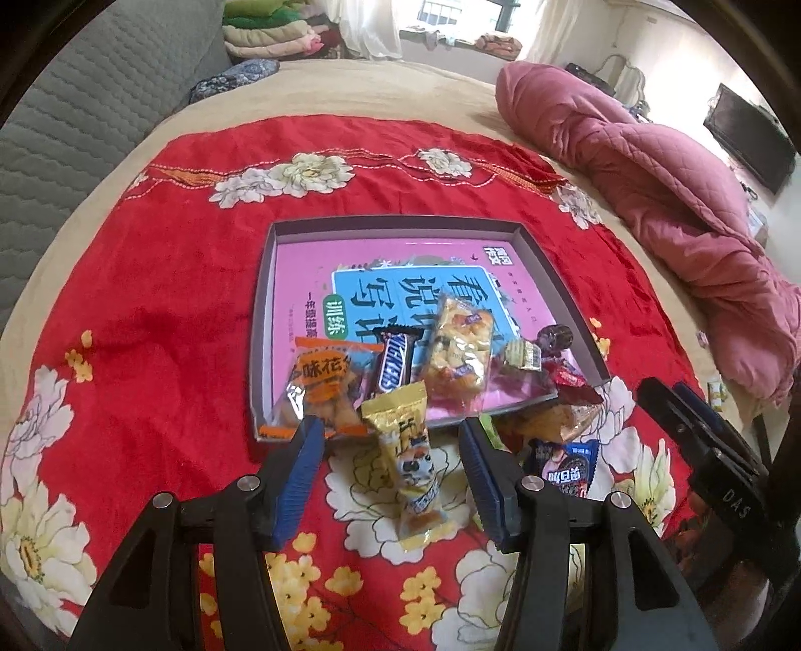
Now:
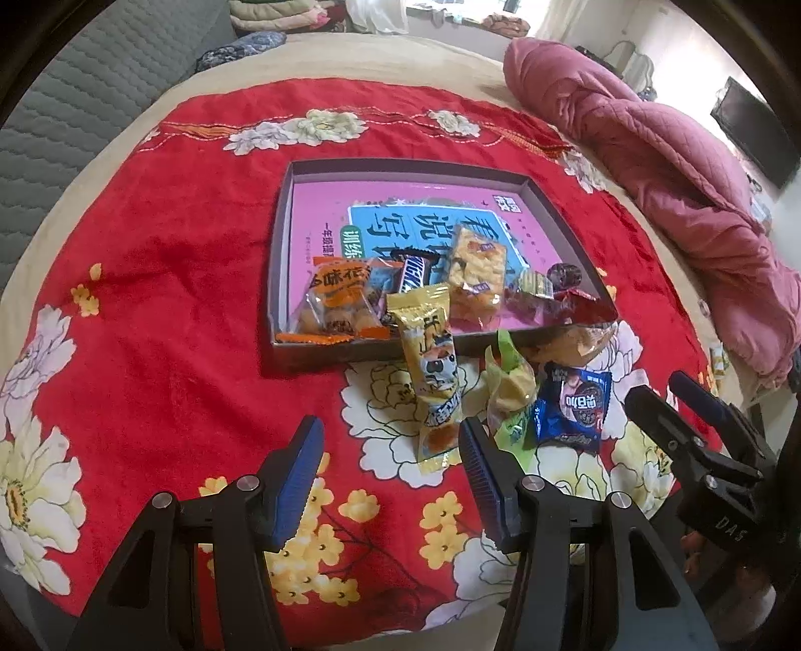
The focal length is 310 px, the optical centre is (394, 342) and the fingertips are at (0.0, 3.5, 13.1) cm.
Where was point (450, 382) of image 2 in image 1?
[426, 479]
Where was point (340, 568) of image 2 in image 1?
[328, 633]
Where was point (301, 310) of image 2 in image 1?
[283, 404]
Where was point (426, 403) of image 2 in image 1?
[404, 496]
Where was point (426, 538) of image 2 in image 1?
[406, 608]
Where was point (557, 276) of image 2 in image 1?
[547, 340]
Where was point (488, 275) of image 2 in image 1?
[472, 352]
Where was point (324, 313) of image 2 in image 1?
[304, 408]
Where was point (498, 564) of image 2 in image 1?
[475, 627]
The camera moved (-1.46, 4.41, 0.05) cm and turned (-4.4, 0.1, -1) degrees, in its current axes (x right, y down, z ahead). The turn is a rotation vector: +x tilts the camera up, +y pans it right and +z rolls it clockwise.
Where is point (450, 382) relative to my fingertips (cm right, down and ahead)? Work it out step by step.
Match in image 1: (426, 479)
Lens distortion: too large to triangulate
Depth ≈ 17.2 cm
Right of the camera = (x - centre x) · depth / focal length = (450 - 394) · 17.2 / 310 = 3.1 cm
Down from the camera = (y - centre y) · depth / focal length = (382 - 342) · 17.2 / 310 = 2.2 cm
From the fingertips = (right, down, depth) - fingertips = (3.1, 2.2, 17.2) - (0.0, 3.5, 13.1) = (3.1, -1.3, 4.1) cm
Between the fingers? no
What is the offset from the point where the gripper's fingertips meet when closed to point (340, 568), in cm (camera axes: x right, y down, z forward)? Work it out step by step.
Match in image 1: (328, 633)
Lens distortion: too large to triangulate
Depth ≈ 13.9 cm
Right of the camera ≈ -3.0 cm
Down from the camera ≈ 12.8 cm
From the fingertips = (right, down, depth) - fingertips = (-3.0, 12.8, 13.9) - (0.0, 3.5, 13.1) = (-3.0, 9.3, 0.8) cm
Between the fingers? no
